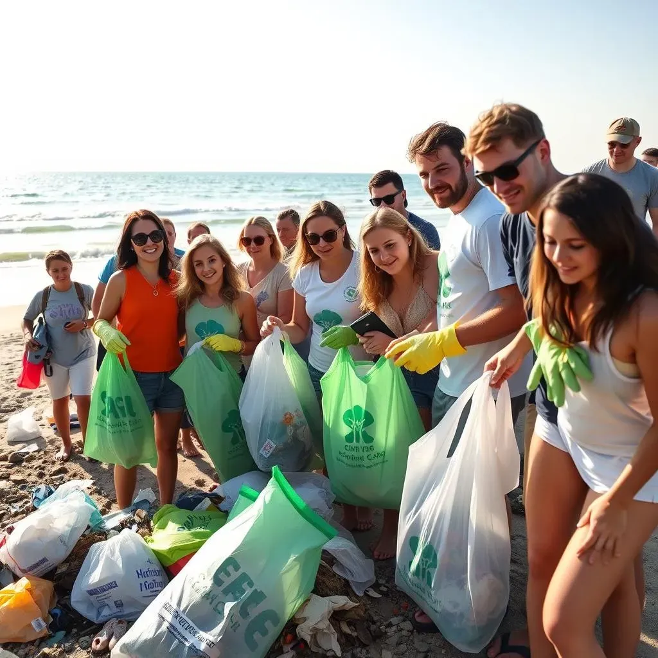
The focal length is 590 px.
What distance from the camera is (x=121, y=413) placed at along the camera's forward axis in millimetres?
2979

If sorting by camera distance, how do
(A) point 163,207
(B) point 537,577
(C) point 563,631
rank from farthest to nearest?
(A) point 163,207, (B) point 537,577, (C) point 563,631

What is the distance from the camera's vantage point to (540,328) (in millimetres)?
1614

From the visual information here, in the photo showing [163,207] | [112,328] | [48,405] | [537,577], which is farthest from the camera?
[163,207]

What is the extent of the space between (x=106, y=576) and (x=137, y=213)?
5.81ft

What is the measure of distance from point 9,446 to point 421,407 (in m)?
3.03

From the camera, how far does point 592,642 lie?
1.52 m

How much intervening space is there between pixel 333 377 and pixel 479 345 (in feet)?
2.22

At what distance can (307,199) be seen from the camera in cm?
3362

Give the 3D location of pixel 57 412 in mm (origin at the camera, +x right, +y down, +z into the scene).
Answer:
(-1867, 577, 4047)

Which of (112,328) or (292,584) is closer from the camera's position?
(292,584)

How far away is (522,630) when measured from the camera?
2154mm

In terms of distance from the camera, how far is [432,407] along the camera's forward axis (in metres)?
2.60

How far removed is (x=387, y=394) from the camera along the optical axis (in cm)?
249

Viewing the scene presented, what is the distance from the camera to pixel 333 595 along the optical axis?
7.41 feet

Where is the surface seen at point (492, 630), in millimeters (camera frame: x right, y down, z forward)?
(583, 1073, 2098)

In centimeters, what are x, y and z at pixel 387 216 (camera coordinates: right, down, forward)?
(26, -50, 260)

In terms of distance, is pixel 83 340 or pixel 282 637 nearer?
pixel 282 637

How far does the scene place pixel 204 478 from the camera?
12.2ft

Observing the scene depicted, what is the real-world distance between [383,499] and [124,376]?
4.73 ft

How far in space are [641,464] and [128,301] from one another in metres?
2.49

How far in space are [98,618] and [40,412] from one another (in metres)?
2.89

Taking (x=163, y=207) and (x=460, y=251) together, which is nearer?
(x=460, y=251)
